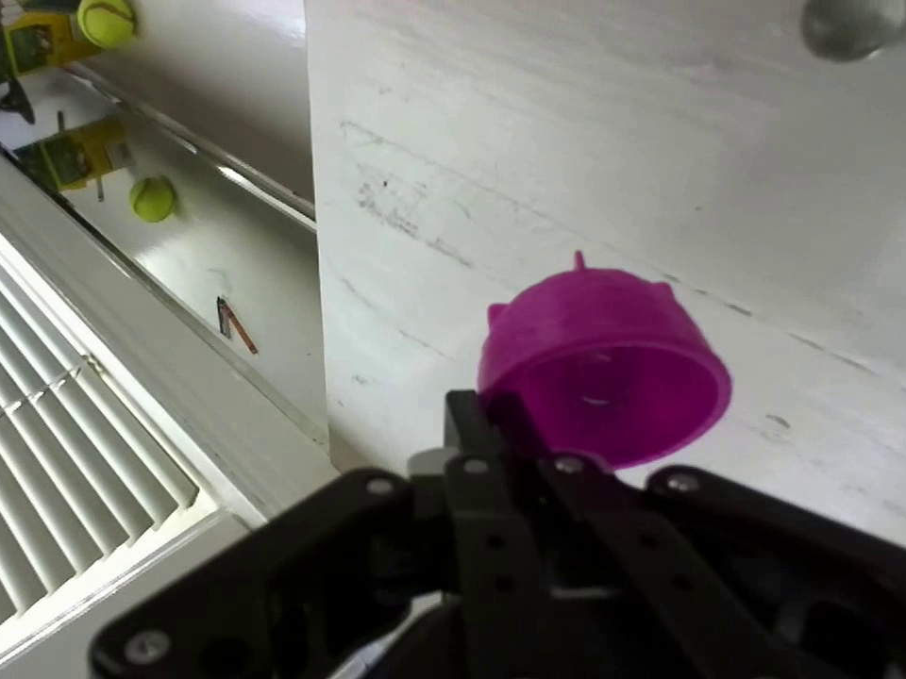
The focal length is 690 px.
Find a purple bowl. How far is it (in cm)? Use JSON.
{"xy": [584, 311], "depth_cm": 15.1}
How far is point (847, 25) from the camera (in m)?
0.150
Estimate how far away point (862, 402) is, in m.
0.188
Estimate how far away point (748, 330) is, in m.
0.203
